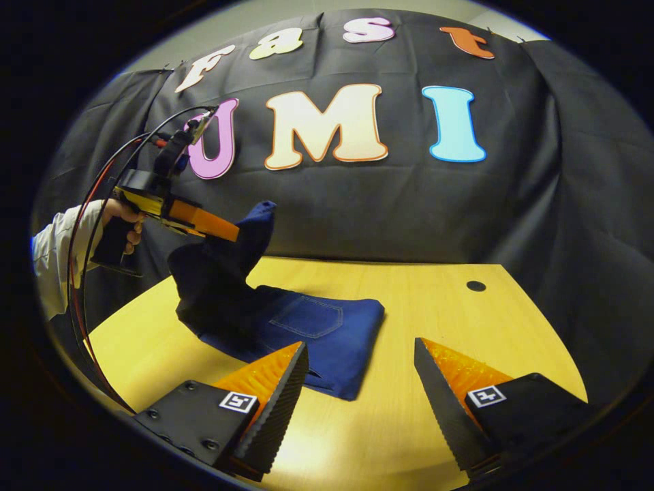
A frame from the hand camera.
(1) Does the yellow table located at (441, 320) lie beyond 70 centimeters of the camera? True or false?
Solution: false
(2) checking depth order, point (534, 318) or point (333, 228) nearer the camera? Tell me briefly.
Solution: Should be point (534, 318).
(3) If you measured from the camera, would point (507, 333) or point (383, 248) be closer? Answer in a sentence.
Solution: I'd say point (507, 333).
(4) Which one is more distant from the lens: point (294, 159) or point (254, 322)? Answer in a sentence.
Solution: Point (294, 159) is deeper.
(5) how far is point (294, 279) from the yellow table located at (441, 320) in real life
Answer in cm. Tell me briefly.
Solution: 41.5 centimeters or so.
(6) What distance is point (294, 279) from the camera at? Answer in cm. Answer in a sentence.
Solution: Its depth is about 62.4 centimeters.
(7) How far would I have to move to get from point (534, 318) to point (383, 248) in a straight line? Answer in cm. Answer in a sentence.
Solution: It comes to 48.1 centimeters.
